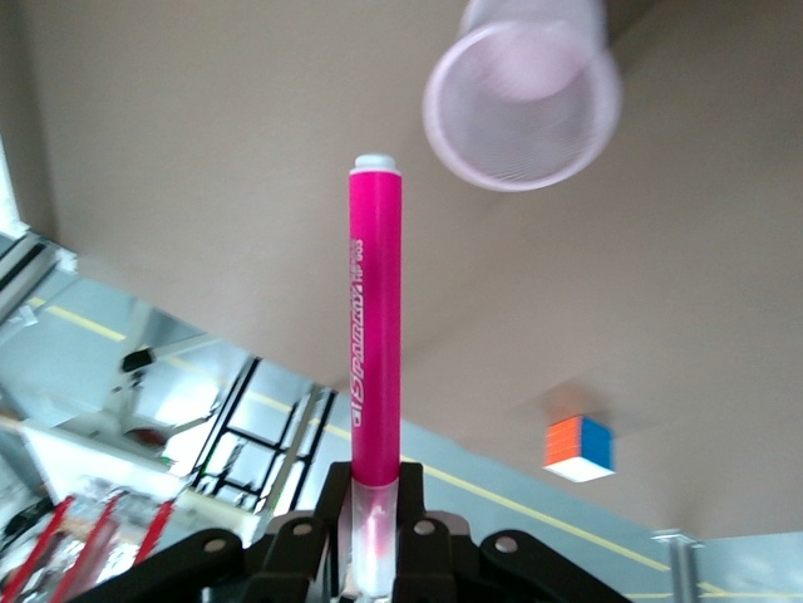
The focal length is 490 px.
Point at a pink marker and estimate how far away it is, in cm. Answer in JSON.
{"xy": [374, 181], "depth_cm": 12.8}
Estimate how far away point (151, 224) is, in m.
0.513
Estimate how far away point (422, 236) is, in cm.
44.8
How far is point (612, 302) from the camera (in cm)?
46.2
